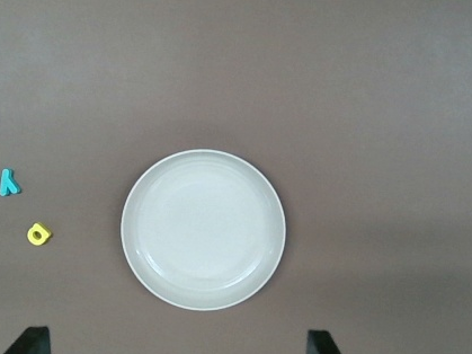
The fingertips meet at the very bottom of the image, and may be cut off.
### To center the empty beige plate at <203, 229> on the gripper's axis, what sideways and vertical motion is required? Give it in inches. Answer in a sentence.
To line the gripper up with the empty beige plate at <203, 229> in its own frame, it should move 0.2 in to the right and 1.8 in down.

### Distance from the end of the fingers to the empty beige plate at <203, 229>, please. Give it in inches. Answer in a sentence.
The empty beige plate at <203, 229> sits 15.0 in from the gripper's fingertips.

